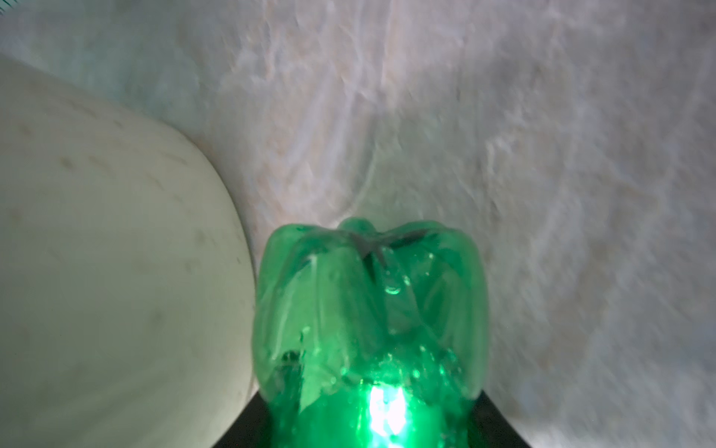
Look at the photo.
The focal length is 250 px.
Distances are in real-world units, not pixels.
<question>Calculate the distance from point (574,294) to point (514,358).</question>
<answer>30 mm.</answer>
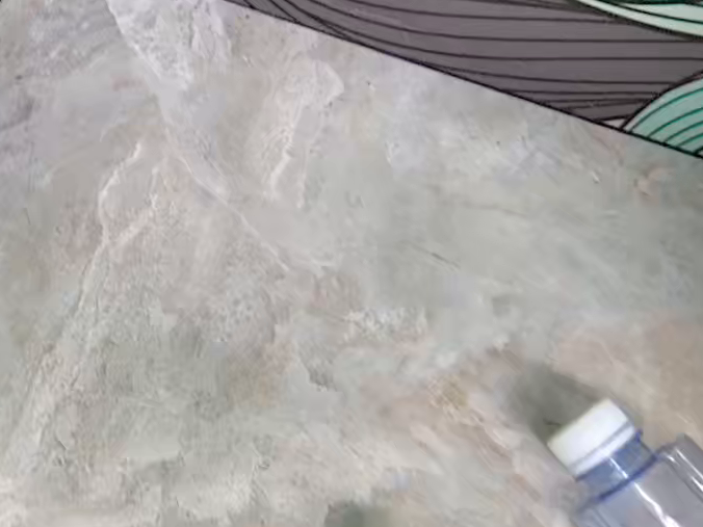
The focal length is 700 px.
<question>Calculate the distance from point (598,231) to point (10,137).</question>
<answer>338 mm.</answer>
